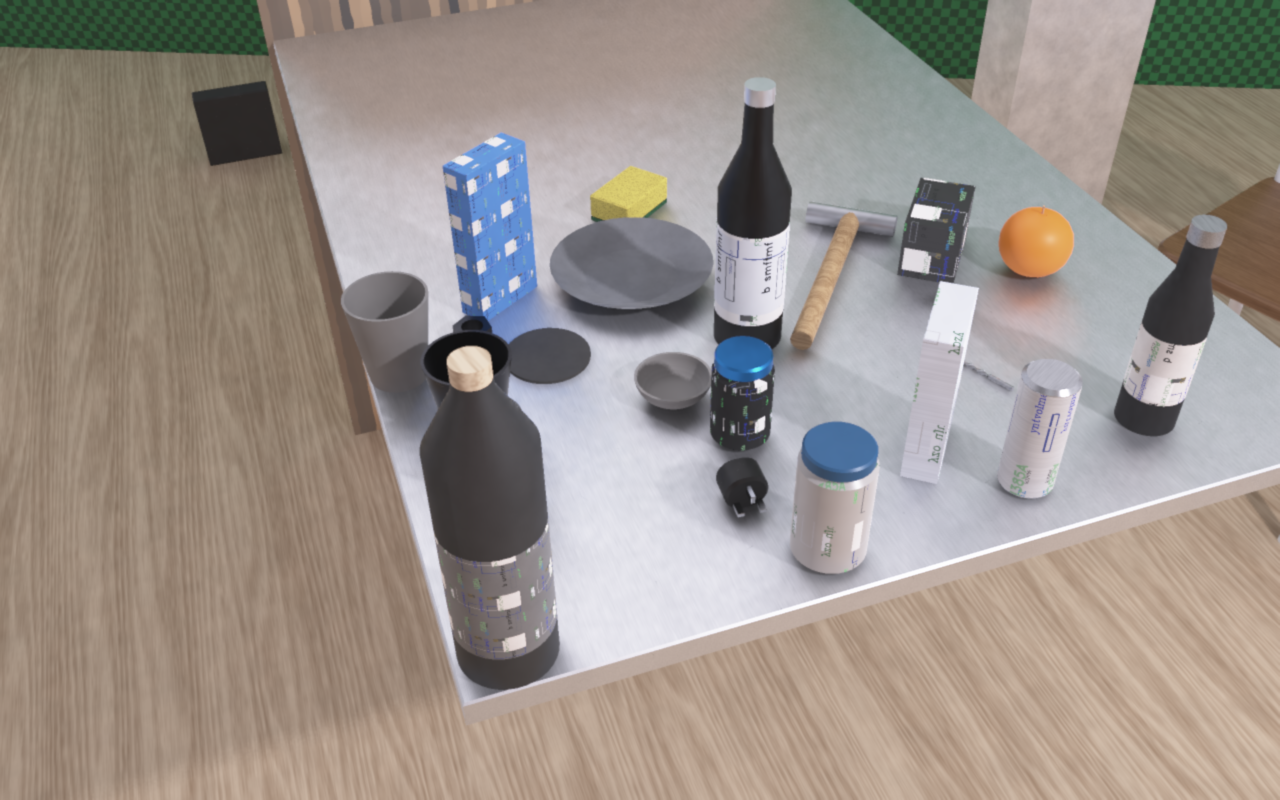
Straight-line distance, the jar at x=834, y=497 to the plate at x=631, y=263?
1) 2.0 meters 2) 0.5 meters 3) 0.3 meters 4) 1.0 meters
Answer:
2
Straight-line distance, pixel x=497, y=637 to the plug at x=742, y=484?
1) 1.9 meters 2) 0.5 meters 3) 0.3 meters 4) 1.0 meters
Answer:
3
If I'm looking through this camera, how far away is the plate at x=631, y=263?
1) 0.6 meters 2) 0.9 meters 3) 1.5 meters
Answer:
3
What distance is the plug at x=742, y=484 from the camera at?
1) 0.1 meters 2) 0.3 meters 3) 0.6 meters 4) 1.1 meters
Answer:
4
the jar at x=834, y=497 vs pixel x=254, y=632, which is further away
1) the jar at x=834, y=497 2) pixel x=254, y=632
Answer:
2
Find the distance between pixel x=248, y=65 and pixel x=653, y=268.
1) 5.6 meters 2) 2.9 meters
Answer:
2
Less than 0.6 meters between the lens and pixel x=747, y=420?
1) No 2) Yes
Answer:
1
